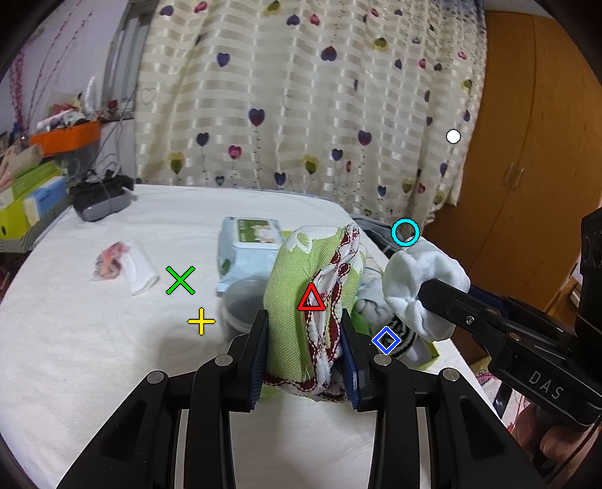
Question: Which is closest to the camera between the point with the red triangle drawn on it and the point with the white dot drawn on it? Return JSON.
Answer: {"estimate": "point with the red triangle drawn on it"}

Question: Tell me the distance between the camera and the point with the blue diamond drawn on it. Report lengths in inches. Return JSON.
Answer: {"estimate_in": 10.6}

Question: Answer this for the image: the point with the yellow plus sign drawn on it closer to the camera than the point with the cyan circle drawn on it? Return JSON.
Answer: {"estimate": true}

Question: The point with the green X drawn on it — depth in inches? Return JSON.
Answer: {"estimate_in": 11.6}

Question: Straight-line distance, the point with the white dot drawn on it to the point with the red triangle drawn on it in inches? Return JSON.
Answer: {"estimate_in": 41.5}

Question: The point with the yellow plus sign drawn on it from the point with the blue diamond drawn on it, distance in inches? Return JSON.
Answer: {"estimate_in": 9.1}

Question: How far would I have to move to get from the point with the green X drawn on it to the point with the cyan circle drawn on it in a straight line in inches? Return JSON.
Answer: {"estimate_in": 41.5}

